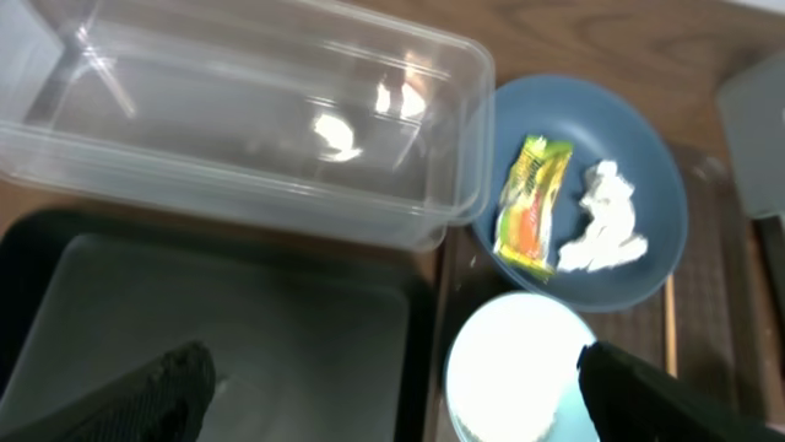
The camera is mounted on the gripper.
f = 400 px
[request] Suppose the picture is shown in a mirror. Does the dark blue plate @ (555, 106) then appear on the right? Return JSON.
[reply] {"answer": "no"}
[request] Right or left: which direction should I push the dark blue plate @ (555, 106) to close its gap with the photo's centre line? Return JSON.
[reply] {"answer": "left"}
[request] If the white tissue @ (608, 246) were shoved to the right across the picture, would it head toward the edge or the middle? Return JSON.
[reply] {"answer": "the edge"}
